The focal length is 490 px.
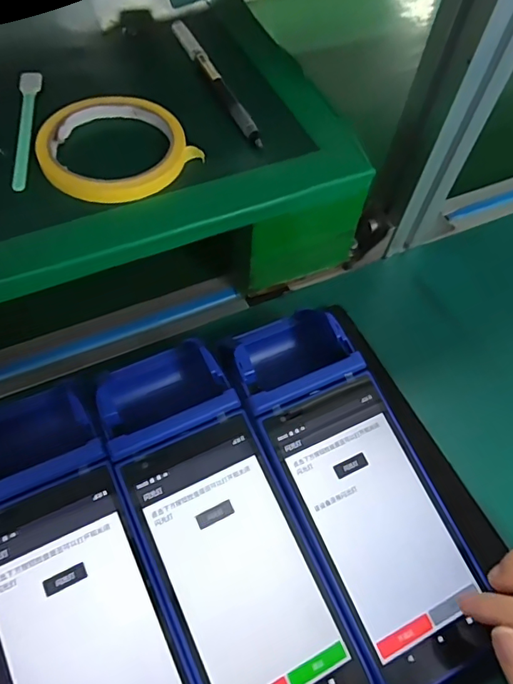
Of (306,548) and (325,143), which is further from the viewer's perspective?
(325,143)

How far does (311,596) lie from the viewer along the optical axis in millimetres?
259

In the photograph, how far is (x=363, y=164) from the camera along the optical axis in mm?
331

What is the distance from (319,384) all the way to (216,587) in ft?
0.419

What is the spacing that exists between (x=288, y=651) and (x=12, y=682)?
131 millimetres

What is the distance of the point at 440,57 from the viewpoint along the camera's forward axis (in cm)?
29.4

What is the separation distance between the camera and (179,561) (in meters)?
0.256

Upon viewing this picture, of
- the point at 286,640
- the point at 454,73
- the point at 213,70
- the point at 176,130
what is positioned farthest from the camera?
the point at 213,70

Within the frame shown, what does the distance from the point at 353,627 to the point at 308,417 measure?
0.367 ft

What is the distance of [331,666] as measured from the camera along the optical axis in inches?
9.71

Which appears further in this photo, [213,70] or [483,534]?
[213,70]

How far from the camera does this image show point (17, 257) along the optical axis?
34.8 cm

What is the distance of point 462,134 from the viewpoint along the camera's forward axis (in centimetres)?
32.6

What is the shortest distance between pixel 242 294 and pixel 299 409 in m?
0.134

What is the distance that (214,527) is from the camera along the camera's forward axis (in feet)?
0.868

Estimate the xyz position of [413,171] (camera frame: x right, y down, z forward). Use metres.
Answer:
(0.114, -0.124, 0.352)

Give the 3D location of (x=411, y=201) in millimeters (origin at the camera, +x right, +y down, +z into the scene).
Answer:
(118, -107, 371)

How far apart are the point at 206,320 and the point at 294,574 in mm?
204

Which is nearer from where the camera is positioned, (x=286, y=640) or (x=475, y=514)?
(x=286, y=640)

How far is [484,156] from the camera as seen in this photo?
7.212 ft

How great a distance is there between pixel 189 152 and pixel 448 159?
7.08 inches

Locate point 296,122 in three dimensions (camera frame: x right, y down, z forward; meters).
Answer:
(0.029, -0.156, 0.348)

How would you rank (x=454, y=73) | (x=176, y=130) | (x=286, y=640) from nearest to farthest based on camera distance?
(x=286, y=640)
(x=454, y=73)
(x=176, y=130)
